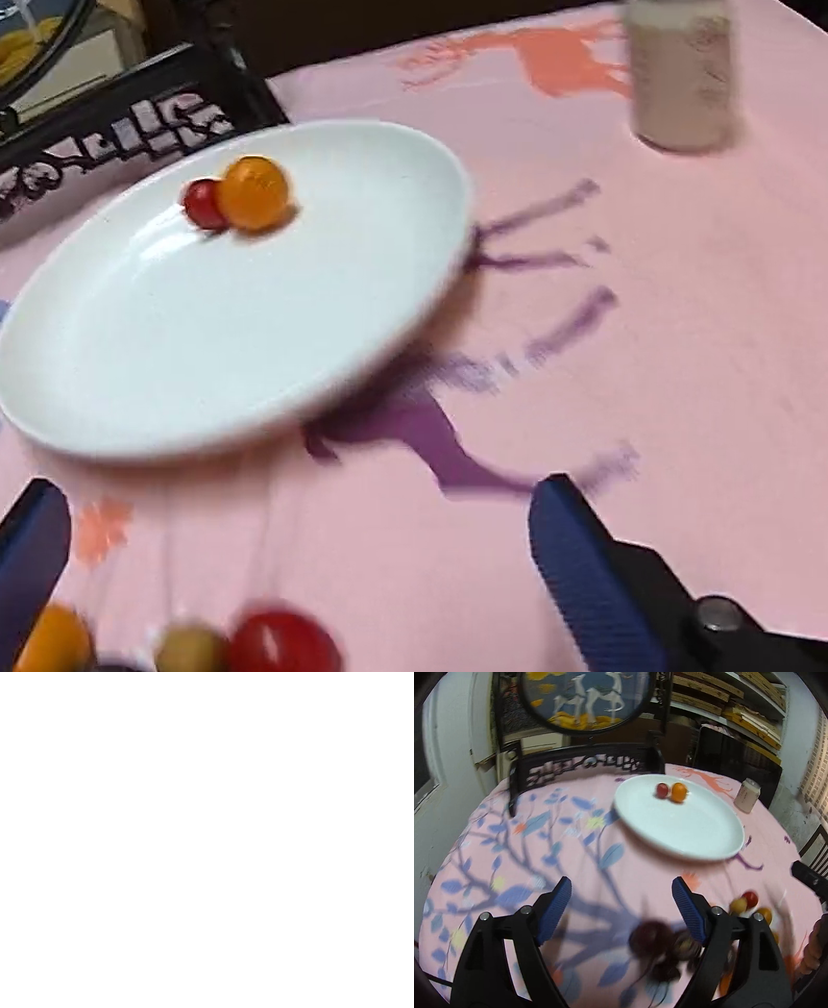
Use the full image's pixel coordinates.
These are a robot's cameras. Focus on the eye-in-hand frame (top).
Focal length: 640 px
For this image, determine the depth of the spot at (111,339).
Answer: The camera is separated from the spot at (111,339) by 317 mm.
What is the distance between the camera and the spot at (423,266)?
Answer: Along the camera's viewing axis, the spot at (423,266) is 287 mm out.
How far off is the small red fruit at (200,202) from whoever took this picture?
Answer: The distance between the camera and the small red fruit at (200,202) comes out to 357 mm.
